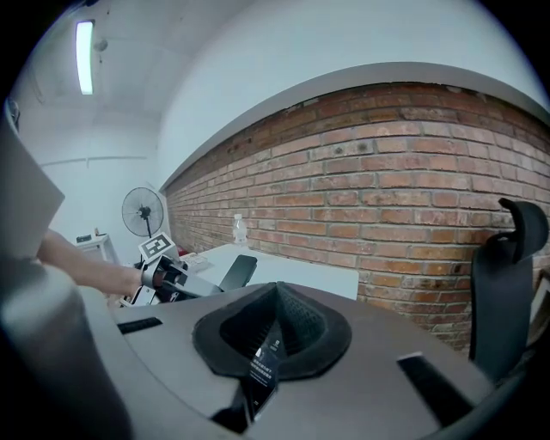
estimated 3D distance, pixel 295,195 to pixel 361,192 - 10 inches
farthest of pixel 217,190 and the handset near 238,271 - pixel 217,190
range to pixel 261,150 - 24 inches
shallower of pixel 295,195 and pixel 361,192 - pixel 361,192
pixel 264,125 depth estimate - 23 inches
depth to pixel 375,175 - 14 inches
